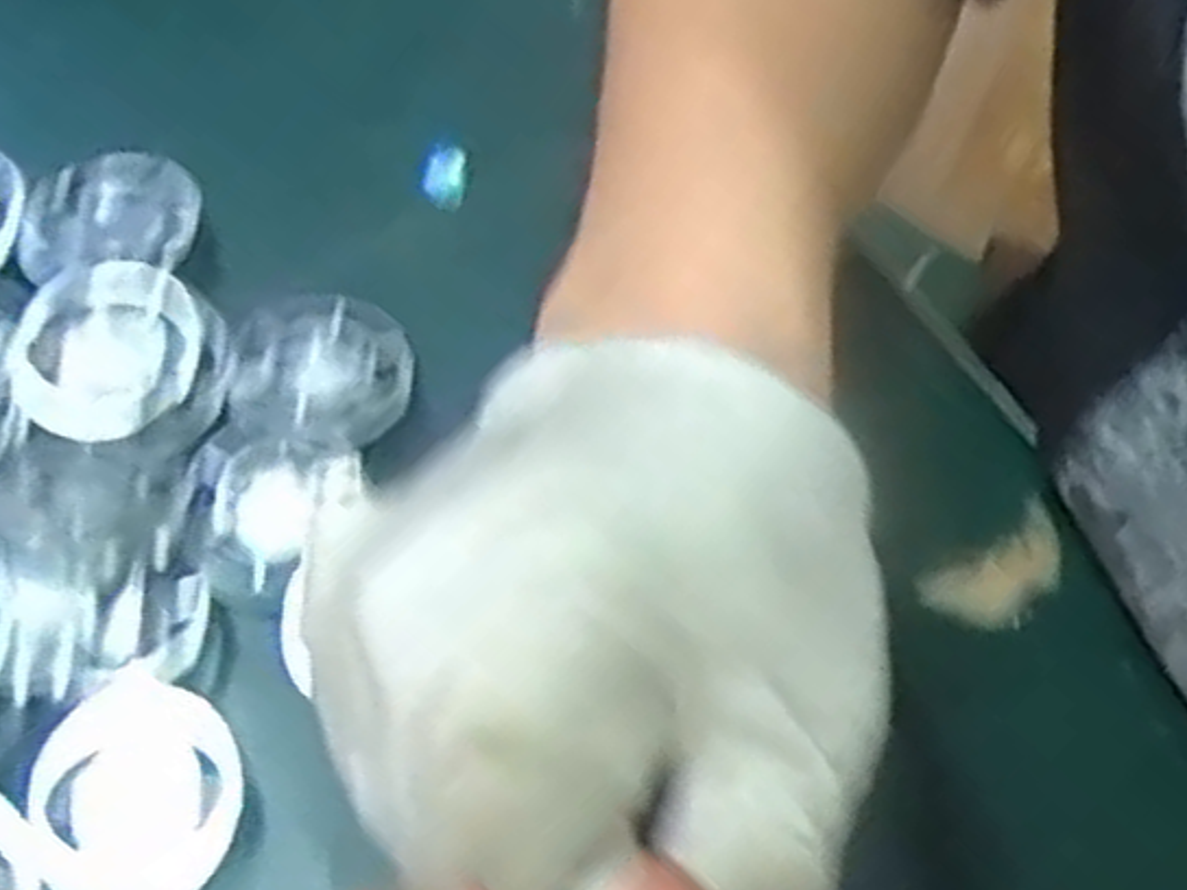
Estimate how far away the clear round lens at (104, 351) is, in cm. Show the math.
Edges: (8, 350), (202, 349)
Real size: about 4.3 cm
Size in the image = sqrt((202 - 8)^2 + (350 - 349)^2) = 194 px
Focal length: about 1530 px
Depth = focal length * real size / size in the image = 1530 * 4.3 / 194 = 33.9 cm
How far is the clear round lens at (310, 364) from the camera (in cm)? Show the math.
Edges: (230, 381), (415, 380)
Real size: about 4.2 cm
Size in the image = sqrt((415 - 230)^2 + (381 - 380)^2) = 185 px
Depth = focal length * real size / size in the image = 1530 * 4.2 / 185 = 34.7 cm
